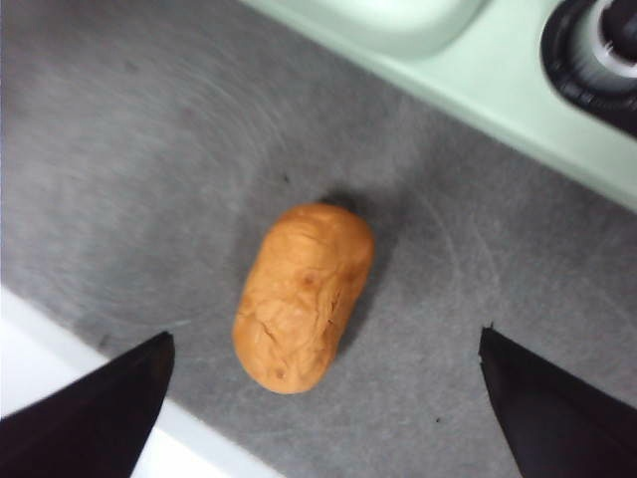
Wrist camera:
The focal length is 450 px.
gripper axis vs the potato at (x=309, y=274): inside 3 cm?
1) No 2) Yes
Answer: 2)
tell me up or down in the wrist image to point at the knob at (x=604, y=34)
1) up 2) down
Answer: 1)
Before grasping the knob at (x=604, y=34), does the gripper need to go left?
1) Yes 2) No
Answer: 2)
